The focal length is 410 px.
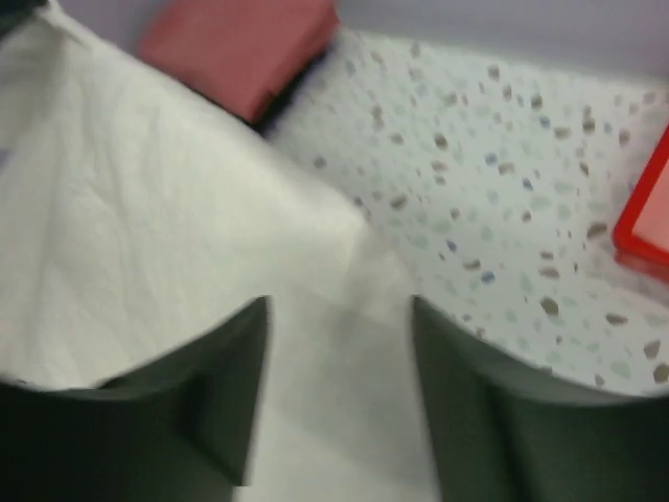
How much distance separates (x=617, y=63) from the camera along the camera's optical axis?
51.4 centimetres

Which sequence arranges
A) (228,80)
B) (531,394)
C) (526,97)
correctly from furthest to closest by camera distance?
1. (228,80)
2. (526,97)
3. (531,394)

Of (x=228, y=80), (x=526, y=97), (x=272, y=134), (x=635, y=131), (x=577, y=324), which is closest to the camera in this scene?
(x=577, y=324)

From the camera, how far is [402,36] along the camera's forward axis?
0.637 meters

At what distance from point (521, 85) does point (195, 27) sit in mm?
496

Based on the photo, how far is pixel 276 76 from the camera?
0.585 metres

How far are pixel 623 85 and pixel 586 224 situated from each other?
0.196 meters

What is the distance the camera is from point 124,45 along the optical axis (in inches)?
26.35

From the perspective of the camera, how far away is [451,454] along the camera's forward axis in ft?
0.309

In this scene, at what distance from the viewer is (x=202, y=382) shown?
3.05 inches

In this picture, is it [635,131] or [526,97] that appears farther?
[526,97]

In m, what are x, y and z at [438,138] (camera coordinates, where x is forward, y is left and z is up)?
(0.552, -0.129, 0.160)

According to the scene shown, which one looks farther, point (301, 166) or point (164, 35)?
point (164, 35)

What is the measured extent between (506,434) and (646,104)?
0.581m

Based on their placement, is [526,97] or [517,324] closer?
[517,324]

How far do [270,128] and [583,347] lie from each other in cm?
52.0

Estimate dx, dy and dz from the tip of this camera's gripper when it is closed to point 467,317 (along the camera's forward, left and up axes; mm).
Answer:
(312, -141, -49)

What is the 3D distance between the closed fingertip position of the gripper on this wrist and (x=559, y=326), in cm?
36.7

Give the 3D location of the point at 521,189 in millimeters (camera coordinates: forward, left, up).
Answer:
(494, -215, 82)

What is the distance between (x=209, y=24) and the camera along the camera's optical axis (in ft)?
2.080

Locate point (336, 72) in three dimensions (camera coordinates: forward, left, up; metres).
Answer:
(0.648, 0.011, 0.292)

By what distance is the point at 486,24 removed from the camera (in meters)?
0.570

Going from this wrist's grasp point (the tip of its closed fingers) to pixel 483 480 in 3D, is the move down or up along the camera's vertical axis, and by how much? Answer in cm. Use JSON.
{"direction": "down", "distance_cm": 2.3}

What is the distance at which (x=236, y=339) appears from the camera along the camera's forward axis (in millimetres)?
102

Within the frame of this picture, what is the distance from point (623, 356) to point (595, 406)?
0.447 m

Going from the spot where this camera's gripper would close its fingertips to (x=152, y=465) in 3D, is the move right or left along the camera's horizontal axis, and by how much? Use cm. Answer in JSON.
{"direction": "left", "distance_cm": 2.8}

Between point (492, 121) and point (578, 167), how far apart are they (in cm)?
12.2
